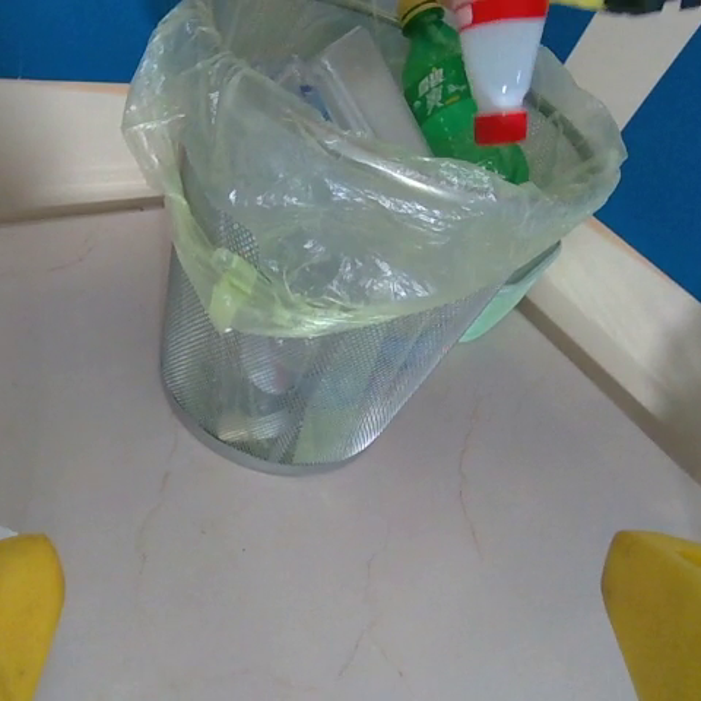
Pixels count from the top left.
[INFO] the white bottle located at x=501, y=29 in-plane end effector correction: 0.10 m to the right, then 0.10 m up
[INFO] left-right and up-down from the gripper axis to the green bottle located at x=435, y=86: 0.08 m to the right, then 0.06 m up
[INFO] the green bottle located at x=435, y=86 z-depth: 0.40 m
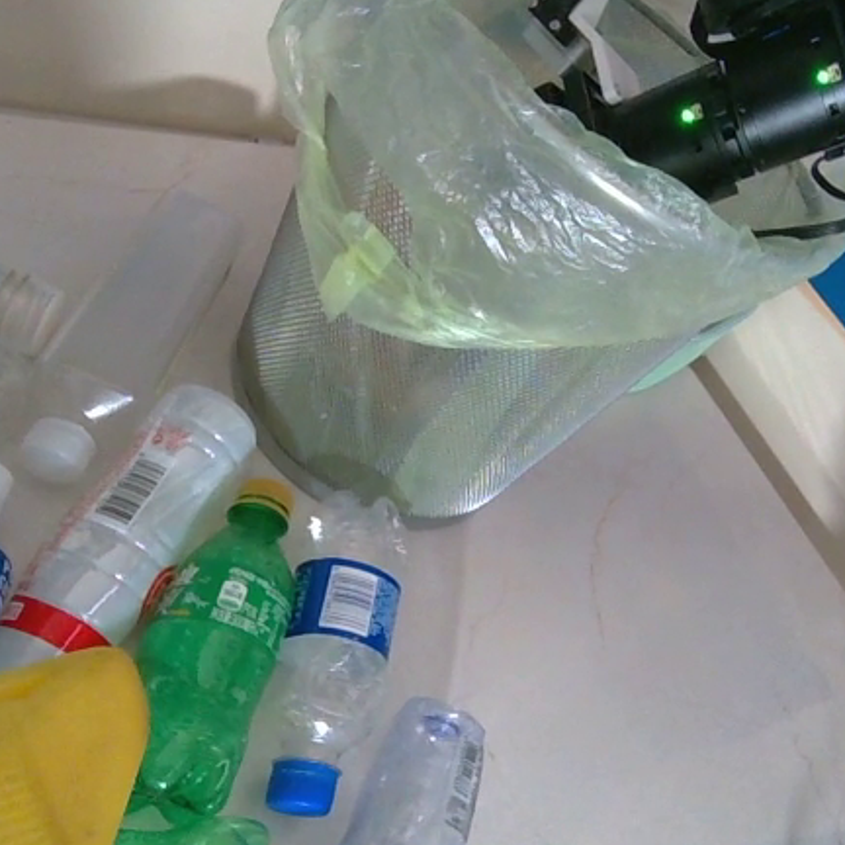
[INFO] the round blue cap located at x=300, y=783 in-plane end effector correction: 0.09 m to the left, then 0.23 m down
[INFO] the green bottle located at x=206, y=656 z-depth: 0.33 m
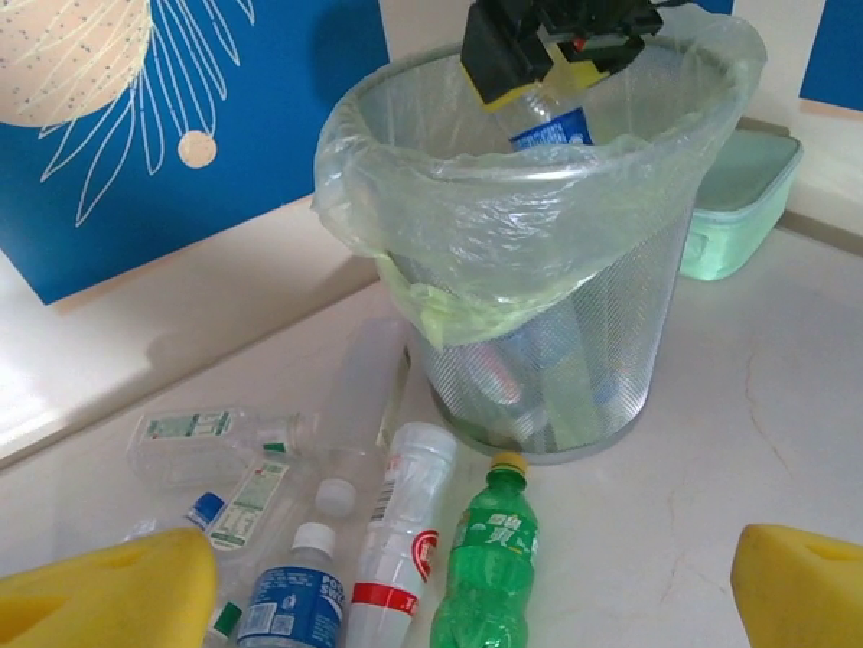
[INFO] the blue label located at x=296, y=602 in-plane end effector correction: 0.11 m to the left, then 0.23 m down
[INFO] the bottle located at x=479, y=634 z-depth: 0.35 m
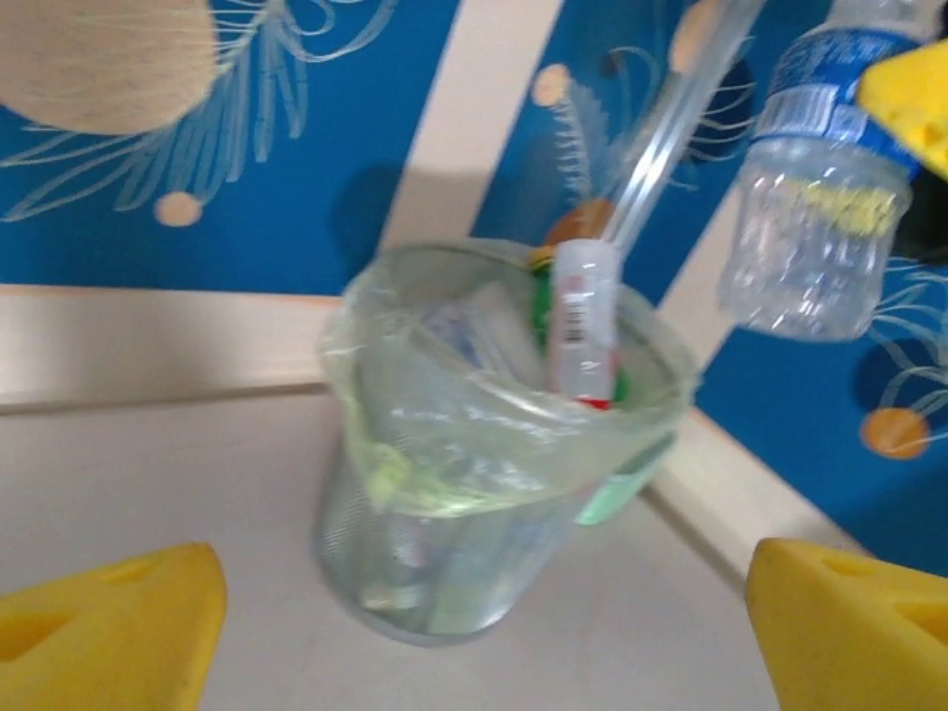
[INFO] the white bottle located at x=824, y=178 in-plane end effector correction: 0.14 m to the right, then 0.03 m up
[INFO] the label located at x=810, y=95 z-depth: 0.23 m
